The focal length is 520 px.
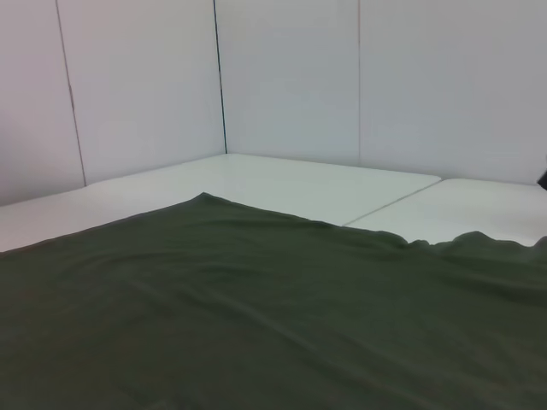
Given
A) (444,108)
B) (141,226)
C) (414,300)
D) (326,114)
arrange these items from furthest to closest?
(326,114)
(444,108)
(141,226)
(414,300)

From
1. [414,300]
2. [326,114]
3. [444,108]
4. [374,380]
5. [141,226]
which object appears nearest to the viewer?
[374,380]

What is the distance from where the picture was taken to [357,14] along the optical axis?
1.00 meters

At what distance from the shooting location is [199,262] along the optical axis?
607mm

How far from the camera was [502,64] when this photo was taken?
86.4cm

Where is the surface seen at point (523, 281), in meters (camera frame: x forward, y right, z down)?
(0.508, 0.247, 0.071)

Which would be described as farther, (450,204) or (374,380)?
(450,204)

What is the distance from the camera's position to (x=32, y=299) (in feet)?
1.76

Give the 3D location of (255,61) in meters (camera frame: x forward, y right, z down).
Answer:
(1.184, -0.026, -0.333)

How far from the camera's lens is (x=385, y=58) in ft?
3.25

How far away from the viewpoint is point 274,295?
0.52 metres

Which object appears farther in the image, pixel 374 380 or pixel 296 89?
pixel 296 89

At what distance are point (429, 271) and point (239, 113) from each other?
0.80 meters

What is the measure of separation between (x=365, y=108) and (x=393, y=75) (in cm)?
8.6

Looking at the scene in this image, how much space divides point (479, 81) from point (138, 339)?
72.8 centimetres

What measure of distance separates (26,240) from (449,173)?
28.37 inches

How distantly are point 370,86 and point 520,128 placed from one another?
0.943 ft

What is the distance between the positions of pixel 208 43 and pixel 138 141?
0.960ft

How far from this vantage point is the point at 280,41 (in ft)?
3.70

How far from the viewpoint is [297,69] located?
1.12m

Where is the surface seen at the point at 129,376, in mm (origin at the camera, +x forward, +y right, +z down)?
(398, -104, 128)

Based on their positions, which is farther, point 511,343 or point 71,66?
point 71,66

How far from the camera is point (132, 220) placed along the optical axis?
782 mm
